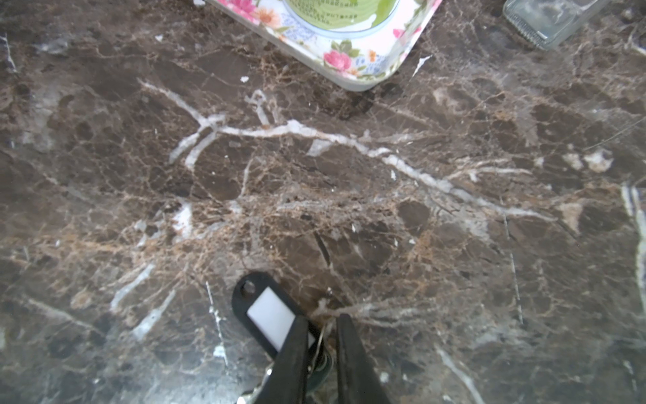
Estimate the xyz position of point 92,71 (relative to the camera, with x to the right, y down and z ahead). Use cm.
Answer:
(-12.5, -6.5, 12.2)

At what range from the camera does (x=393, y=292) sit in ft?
0.351

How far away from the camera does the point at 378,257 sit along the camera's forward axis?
0.360ft

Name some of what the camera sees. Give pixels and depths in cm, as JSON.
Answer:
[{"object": "key", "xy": [321, 352], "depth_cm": 10.0}, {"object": "black tag", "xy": [267, 311], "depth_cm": 10.0}]

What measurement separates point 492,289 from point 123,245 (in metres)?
0.177

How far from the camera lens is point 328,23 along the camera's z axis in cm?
12.3

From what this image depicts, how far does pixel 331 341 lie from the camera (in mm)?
102

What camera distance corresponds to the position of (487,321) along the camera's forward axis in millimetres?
106

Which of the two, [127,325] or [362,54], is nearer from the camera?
[127,325]

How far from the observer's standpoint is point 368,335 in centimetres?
10.3

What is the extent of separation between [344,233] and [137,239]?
0.324 feet

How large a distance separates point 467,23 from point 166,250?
208mm

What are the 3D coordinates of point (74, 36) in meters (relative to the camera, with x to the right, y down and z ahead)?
(-0.139, -0.086, 0.126)

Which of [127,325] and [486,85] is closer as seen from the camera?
[127,325]

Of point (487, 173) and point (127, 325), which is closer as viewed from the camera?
point (127, 325)

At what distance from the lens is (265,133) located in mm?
120

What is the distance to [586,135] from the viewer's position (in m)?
0.128

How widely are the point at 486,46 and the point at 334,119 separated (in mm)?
104
